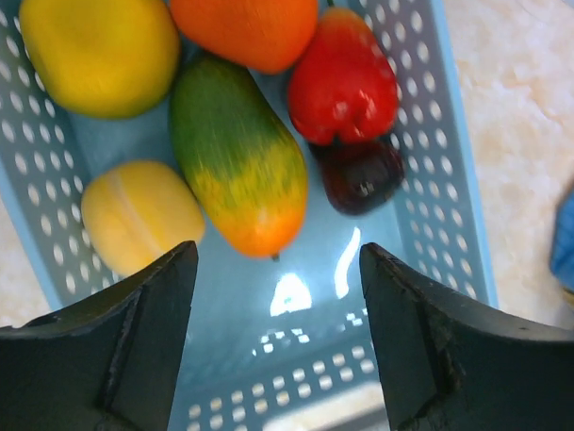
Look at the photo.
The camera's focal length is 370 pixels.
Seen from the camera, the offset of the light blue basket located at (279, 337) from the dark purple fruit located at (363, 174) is 4.8 cm left, 11.4 cm down and 5.3 cm forward.
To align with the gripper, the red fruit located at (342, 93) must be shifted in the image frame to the left.
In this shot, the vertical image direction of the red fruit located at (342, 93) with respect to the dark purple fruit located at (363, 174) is up.
